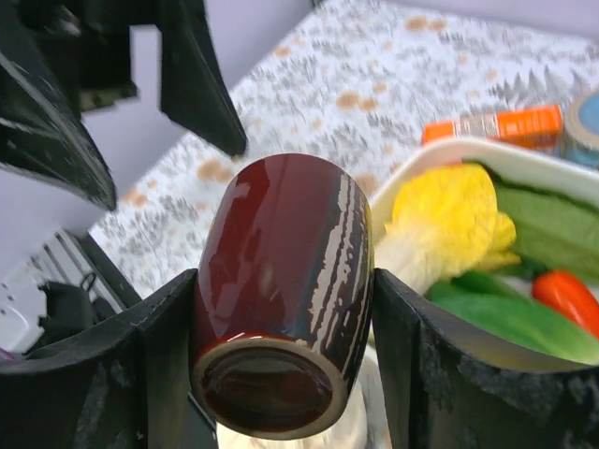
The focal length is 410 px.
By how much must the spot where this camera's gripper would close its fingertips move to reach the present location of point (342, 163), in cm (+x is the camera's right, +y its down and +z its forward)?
(6.9, -11.3, 46.9)

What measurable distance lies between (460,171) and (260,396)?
0.383 metres

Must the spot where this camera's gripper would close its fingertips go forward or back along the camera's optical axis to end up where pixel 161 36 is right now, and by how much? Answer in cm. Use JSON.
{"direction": "forward", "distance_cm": 7.8}

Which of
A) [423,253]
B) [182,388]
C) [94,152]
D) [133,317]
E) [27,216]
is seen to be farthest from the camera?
[27,216]

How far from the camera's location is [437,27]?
27.84 inches

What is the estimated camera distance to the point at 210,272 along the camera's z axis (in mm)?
119

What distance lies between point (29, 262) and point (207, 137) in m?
0.682

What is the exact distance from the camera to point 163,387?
0.327 ft

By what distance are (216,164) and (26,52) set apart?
21.81 inches

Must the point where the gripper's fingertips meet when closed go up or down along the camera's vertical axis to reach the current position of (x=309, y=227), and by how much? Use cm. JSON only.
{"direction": "up", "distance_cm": 1.9}

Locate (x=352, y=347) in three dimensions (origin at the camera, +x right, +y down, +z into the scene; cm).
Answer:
(1.4, 3.3, 10.9)

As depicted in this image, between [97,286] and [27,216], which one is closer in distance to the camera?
[97,286]

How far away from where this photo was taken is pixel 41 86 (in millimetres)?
157

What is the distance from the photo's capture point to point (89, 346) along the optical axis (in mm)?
78

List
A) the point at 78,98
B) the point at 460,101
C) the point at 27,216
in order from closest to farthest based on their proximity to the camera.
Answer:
the point at 78,98, the point at 460,101, the point at 27,216

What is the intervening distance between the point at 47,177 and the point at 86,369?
0.145 meters

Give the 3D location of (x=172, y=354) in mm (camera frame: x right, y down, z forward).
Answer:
(-34, 35, 108)

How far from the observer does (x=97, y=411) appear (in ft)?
0.217

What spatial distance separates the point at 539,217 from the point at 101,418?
0.442 metres

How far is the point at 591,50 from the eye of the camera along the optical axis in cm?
57.9

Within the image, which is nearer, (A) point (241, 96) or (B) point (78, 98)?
(B) point (78, 98)

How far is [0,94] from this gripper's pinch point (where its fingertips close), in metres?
0.150

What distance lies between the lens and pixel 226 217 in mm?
132

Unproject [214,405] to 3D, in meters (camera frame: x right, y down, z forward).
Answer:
(-0.024, 0.051, 0.112)

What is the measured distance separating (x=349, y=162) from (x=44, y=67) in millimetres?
490

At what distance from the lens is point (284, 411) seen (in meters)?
0.113

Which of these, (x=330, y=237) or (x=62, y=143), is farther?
(x=62, y=143)
